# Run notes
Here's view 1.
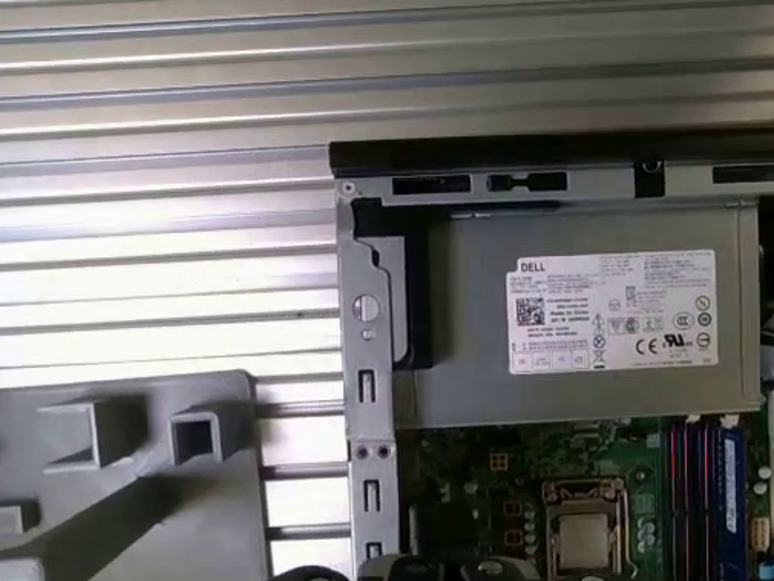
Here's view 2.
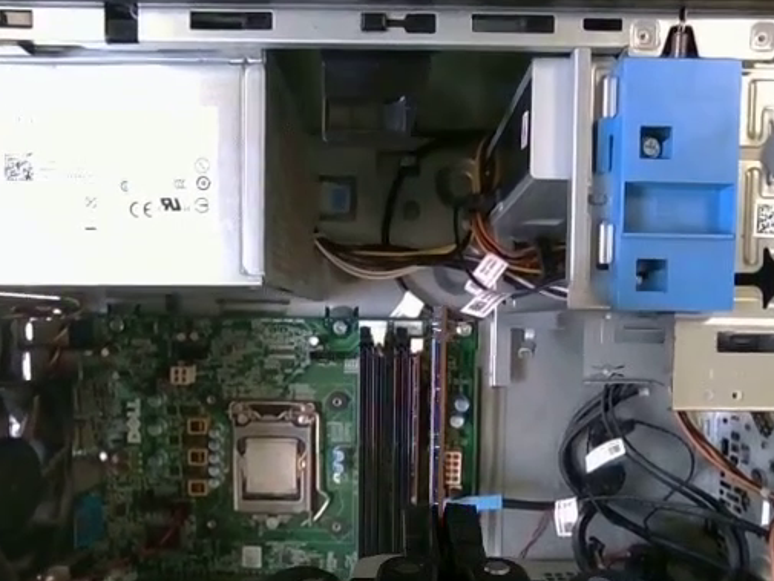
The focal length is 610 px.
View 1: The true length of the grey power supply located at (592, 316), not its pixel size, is 12.0 cm.
